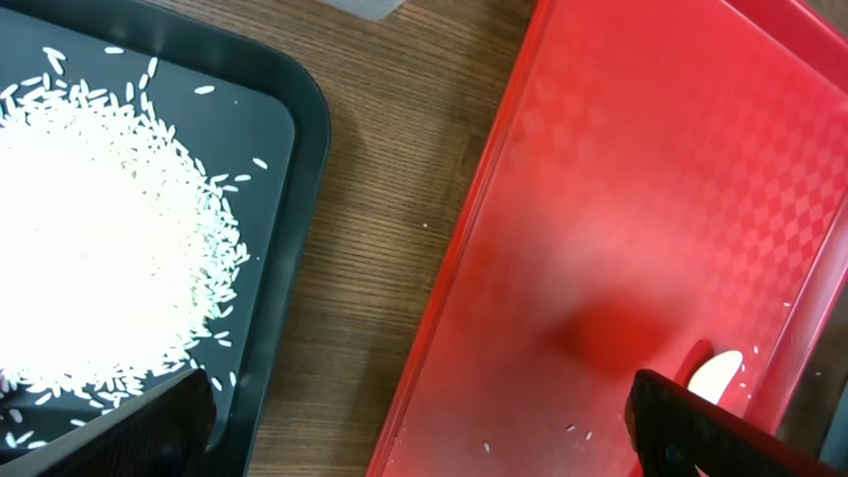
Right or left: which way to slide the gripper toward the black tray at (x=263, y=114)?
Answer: left
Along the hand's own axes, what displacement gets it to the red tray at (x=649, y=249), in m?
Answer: right by 0.135, down by 0.046, forward by 0.157
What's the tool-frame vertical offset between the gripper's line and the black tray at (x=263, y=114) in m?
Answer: up by 0.041
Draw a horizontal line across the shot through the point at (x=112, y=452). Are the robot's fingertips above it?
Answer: yes
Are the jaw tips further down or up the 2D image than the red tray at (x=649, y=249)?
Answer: down
